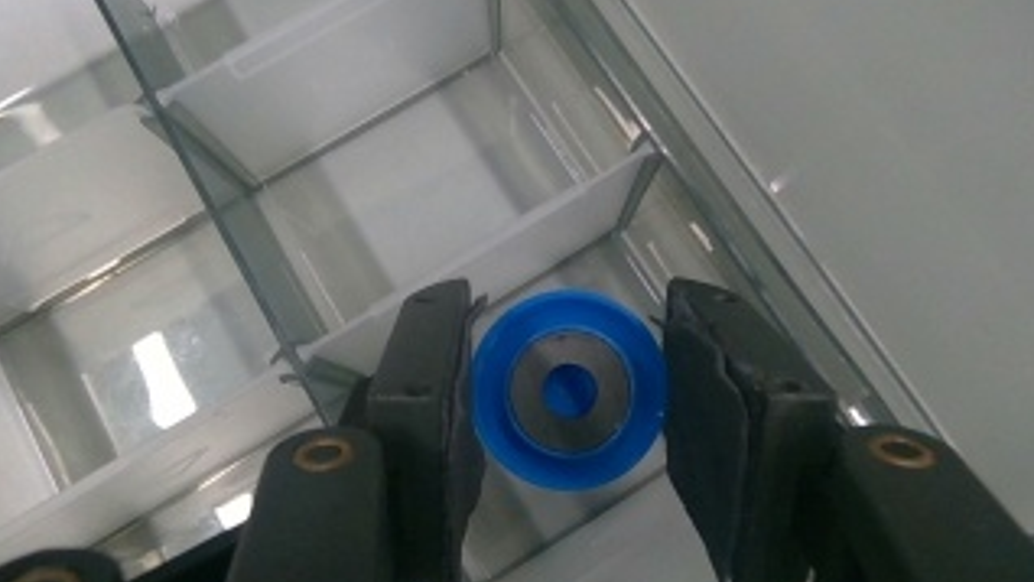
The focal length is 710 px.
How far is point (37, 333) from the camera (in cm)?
14.7
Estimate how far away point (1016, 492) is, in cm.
13.6
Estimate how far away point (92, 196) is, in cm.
12.6
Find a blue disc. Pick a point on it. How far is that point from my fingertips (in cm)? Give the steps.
Where the fingertips would meet: pixel (562, 333), depth ≈ 11.2 cm
Blue disc: pixel (560, 317), depth ≈ 9.3 cm
Forward = object depth - fingertip depth = 9.3 - 11.2 = -1.9 cm
Right of the fingertips ≈ -0.2 cm
Down from the fingertips ≈ -0.3 cm
Distance = sqrt(forward^2 + right^2 + down^2) = sqrt((-1.9)^2 + (-0.2)^2 + (-0.3)^2) = 1.9 cm
